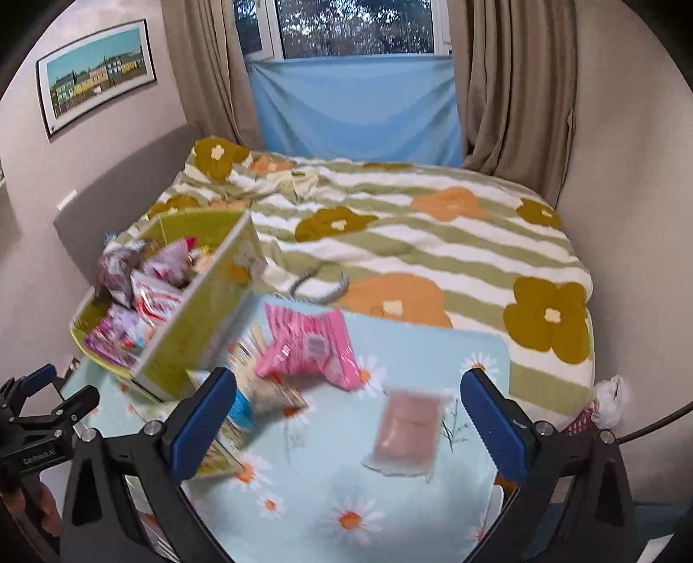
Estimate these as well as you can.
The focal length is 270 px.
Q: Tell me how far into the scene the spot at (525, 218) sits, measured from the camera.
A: 78.2 cm
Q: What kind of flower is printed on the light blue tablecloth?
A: Daisies
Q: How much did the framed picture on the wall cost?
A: I can't tell its price from the photo.
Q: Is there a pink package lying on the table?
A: Yes, there is.
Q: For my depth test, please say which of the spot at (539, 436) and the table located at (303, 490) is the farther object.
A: The table located at (303, 490)
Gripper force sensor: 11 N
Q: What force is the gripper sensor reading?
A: It reads 11 N.
